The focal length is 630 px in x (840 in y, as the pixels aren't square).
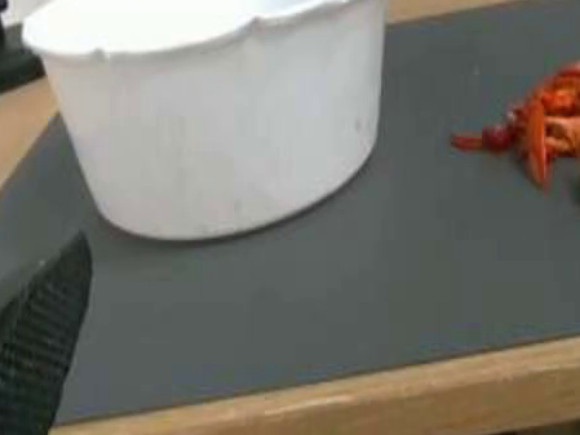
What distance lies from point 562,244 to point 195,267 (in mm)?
186

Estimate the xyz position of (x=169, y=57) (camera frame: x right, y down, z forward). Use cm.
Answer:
(-6.0, -6.0, 31.4)

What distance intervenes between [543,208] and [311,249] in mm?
122

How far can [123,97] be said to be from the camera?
0.328m

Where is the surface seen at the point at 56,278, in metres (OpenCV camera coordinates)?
(-0.037, 0.007, 0.100)

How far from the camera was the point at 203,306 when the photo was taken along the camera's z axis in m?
0.313

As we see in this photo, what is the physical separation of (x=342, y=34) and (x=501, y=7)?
30.8 cm

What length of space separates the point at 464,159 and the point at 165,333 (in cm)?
19.0

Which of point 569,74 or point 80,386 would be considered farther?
point 569,74

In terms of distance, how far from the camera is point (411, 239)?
1.056ft

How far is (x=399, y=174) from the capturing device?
0.370 m

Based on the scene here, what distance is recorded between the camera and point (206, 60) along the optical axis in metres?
0.316

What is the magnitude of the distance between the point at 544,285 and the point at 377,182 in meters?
0.110

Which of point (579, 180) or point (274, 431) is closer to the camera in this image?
point (274, 431)

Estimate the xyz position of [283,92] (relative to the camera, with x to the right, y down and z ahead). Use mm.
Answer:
(-3, -49, 331)

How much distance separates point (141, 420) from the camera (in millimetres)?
269

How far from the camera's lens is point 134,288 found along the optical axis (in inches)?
13.18

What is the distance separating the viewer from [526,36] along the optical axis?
518mm

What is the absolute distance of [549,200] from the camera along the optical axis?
0.333m

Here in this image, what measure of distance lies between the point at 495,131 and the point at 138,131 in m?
0.210
